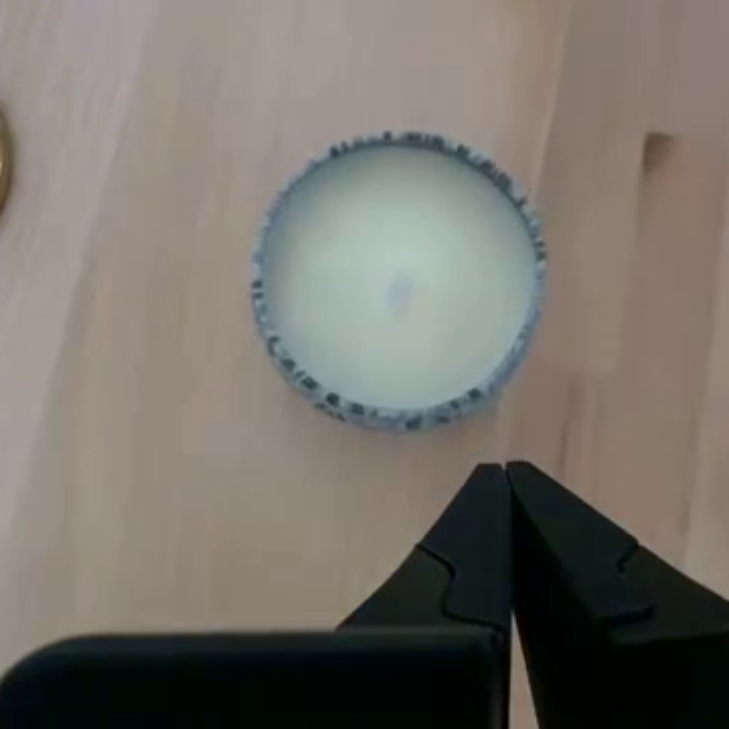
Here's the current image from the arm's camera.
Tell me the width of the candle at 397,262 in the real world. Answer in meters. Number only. 0.059
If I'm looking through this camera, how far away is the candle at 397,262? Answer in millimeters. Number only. 138
